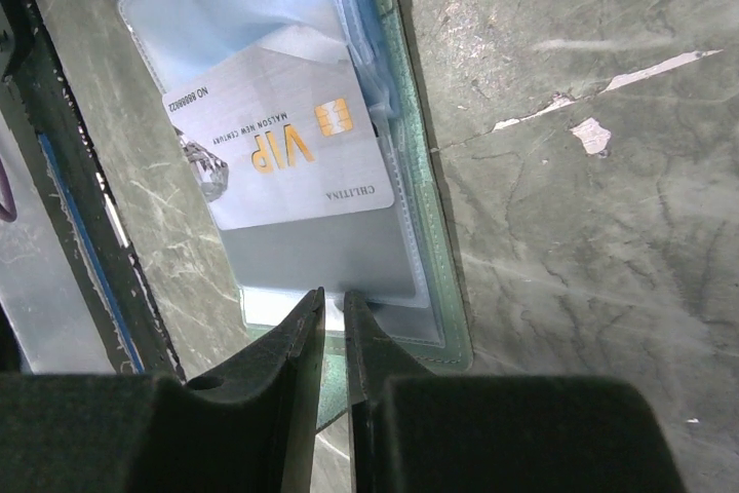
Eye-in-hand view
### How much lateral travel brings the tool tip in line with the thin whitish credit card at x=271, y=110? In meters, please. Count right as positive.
-0.019

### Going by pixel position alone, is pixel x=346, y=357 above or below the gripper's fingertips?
below

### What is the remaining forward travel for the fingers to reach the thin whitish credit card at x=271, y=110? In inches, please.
1.5

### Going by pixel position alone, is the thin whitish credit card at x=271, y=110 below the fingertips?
no

